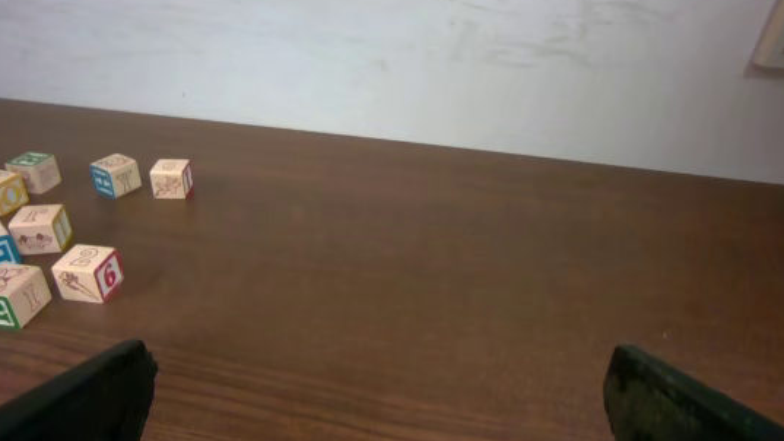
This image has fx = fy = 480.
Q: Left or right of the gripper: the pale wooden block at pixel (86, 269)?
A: Horizontally, the pale wooden block at pixel (86, 269) is offset from the gripper to the left.
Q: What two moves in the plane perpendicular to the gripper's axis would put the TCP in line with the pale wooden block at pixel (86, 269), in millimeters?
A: The alignment correction needed for the pale wooden block at pixel (86, 269) in the tool frame is 202 mm to the left and 112 mm down.
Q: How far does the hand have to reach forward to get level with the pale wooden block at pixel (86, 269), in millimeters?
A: Only counting the approach direction, the pale wooden block at pixel (86, 269) is forward of the fingertip plane by 201 mm.
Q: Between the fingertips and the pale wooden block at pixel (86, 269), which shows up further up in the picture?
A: The pale wooden block at pixel (86, 269) is further up in the picture.
